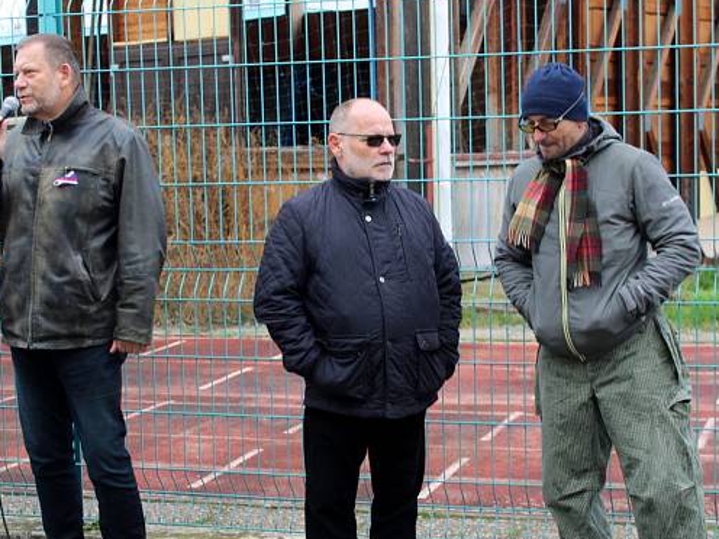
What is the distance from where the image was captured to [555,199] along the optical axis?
4.57 metres

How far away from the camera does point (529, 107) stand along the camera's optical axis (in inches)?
176

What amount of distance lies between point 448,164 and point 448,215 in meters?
0.21

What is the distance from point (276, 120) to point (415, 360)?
1405 millimetres

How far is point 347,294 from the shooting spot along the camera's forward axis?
14.9ft

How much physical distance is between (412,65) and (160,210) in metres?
1.23

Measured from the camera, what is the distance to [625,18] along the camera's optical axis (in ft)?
17.9

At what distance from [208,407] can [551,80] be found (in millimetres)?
2690

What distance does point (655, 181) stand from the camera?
4.43 metres

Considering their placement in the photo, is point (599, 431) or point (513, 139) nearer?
point (599, 431)

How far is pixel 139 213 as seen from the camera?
486 cm

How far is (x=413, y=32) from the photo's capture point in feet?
18.7

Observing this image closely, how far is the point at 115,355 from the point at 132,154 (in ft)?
2.46

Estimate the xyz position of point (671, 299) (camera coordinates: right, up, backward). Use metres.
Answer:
(1.16, -0.11, -4.96)

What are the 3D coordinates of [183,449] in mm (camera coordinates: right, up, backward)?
(-922, -945, -6956)

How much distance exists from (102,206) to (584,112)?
69.7 inches

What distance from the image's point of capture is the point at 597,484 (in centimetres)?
473

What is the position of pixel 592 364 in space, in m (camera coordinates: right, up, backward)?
(0.79, -0.32, -4.56)

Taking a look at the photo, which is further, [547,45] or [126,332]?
[547,45]

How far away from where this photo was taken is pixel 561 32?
5.31 m
